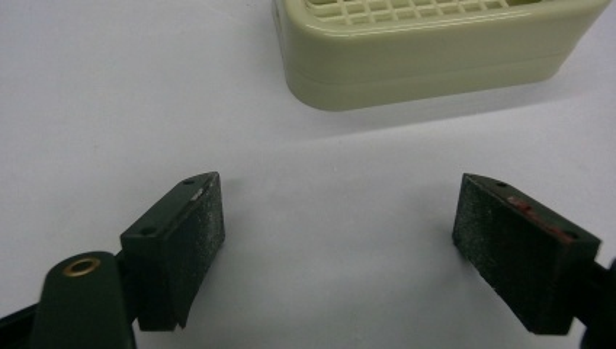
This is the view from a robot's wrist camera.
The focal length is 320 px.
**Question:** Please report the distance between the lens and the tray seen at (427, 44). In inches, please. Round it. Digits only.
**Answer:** 4

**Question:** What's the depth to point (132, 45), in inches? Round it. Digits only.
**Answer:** 6

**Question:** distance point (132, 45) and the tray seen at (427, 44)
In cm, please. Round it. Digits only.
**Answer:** 13

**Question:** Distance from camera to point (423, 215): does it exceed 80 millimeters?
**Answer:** yes

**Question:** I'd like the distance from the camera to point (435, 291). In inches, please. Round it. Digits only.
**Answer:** 4

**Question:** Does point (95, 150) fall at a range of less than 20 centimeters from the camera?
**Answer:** yes

